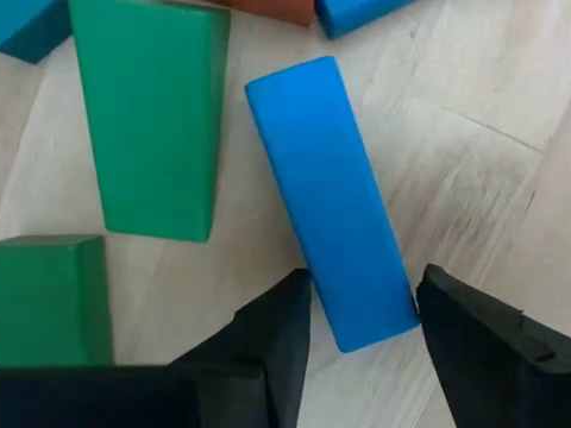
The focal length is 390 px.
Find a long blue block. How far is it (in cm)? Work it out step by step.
Pixel: (331, 199)
Edge pixels: (288, 68), (379, 341)
Span in the image = sqrt((379 - 288)^2 + (341 - 68)^2) = 288 px
Physical span: about 7.4 cm
Depth = focal length * physical span / span in the image = 390 * 7.4 / 288 = 10.0 cm
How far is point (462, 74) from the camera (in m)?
0.110
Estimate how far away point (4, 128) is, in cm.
10.5
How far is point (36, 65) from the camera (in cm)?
10.3
